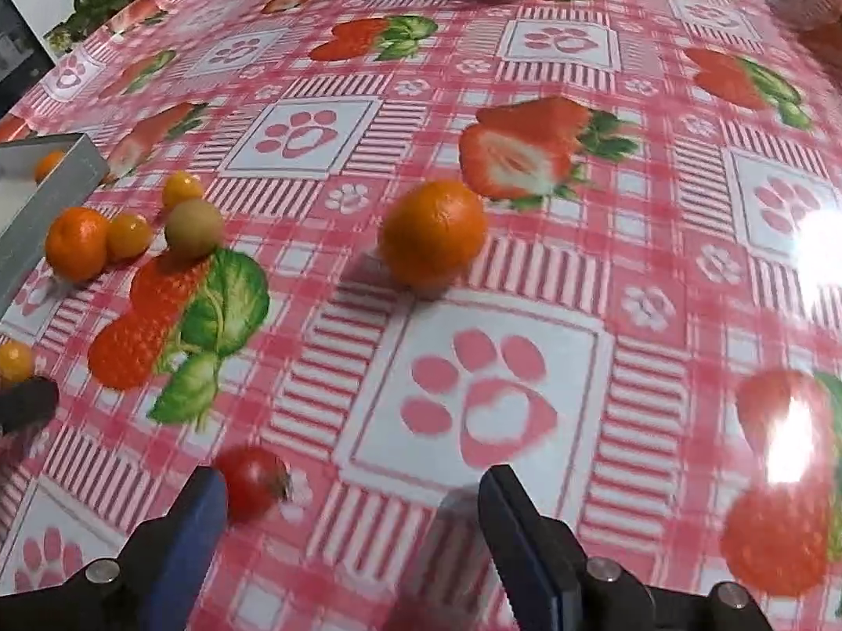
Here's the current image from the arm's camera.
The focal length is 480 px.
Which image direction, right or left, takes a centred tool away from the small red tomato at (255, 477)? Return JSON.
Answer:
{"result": "right"}
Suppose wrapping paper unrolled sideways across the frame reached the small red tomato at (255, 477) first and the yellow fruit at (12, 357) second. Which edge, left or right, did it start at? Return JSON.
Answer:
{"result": "right"}
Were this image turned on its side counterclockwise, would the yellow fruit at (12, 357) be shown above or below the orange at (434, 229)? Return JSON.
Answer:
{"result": "below"}
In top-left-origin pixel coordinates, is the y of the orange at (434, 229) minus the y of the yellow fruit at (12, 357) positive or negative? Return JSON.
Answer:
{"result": "negative"}
